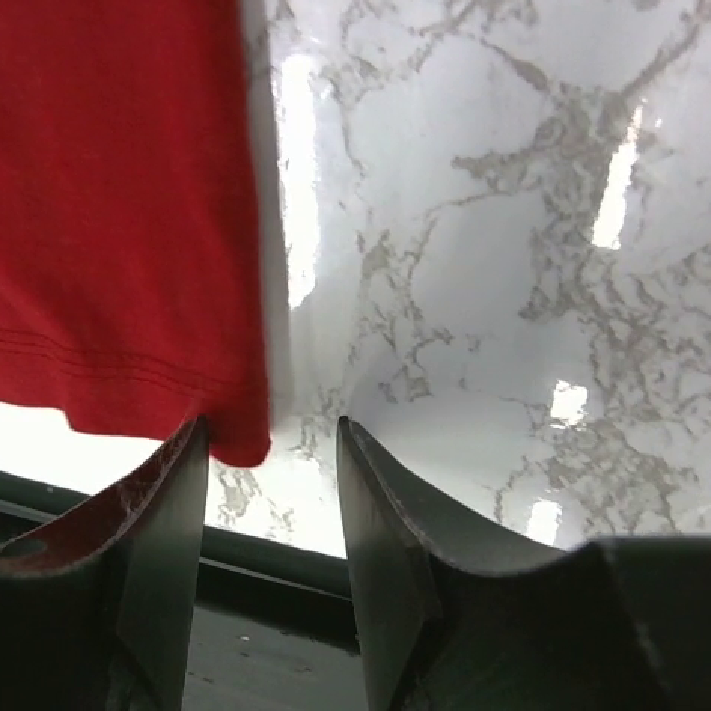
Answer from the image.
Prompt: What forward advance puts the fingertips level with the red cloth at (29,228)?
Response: ~0.045 m.

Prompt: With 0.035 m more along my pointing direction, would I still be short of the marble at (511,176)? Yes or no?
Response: No.

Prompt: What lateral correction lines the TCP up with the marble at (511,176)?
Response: 0.047 m to the right.

